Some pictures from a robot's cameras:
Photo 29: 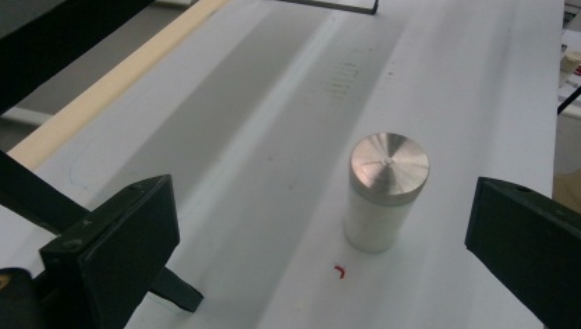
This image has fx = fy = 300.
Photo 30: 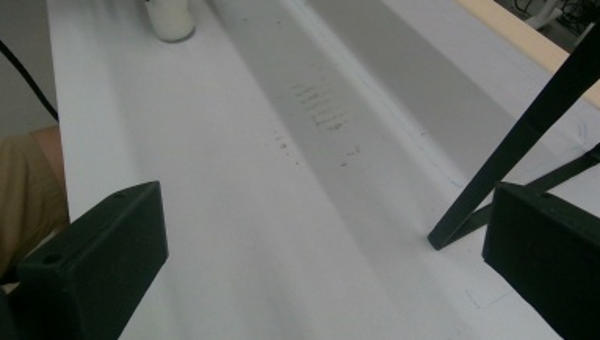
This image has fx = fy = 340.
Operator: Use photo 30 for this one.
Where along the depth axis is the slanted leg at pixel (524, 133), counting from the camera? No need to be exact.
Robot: About 7 inches
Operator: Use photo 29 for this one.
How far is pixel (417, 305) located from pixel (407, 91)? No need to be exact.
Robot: About 9 inches
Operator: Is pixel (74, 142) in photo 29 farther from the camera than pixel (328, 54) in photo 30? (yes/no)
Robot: No
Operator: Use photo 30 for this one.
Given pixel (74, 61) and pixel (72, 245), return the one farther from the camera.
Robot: Pixel (74, 61)
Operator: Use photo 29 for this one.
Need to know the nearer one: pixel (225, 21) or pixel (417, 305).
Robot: Pixel (417, 305)
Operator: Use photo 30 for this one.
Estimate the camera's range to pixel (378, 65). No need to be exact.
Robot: About 15 inches
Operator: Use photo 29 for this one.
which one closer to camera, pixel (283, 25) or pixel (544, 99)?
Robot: Pixel (544, 99)
